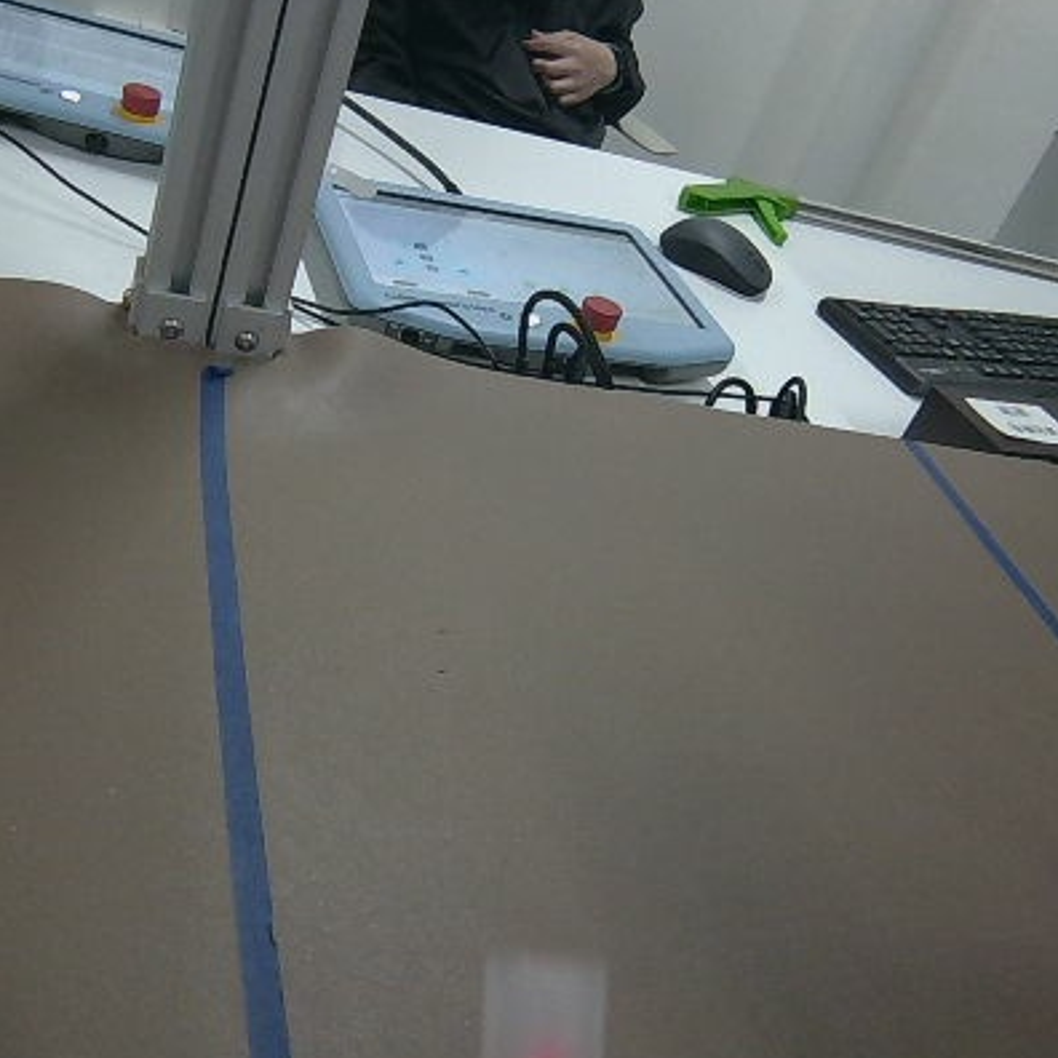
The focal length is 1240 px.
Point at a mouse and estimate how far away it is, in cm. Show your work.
Location: (698, 244)
Edge pixels: (668, 227), (769, 275)
Span in the image = sqrt((769 - 668)**2 + (275 - 227)**2) = 112 px
Real span ~ 10.1 cm
Depth = focal length * real span / span in the image = 1240 * 10.1 / 112 = 111.8 cm
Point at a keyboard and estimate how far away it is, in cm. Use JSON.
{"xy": [920, 345], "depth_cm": 109.7}
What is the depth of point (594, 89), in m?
1.715
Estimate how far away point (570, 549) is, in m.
0.517
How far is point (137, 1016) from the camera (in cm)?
30.1
